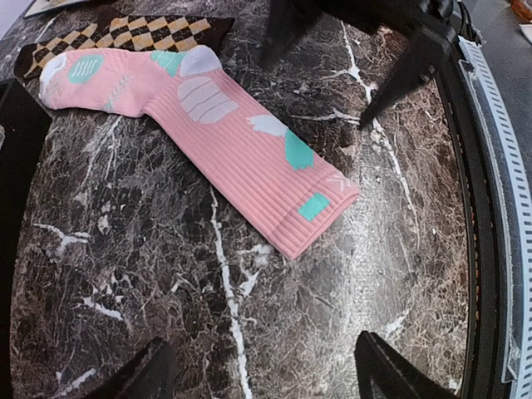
Suppose the pink sock at pixel <291, 194> was accidentally set down in the brown checked sock at pixel <176, 33>'s spot. To return it, should it go right or left in this view?

right

If the pink sock at pixel <291, 194> tows the brown checked sock at pixel <176, 33> behind it, which way is the pair heading in the image, right or left?

right

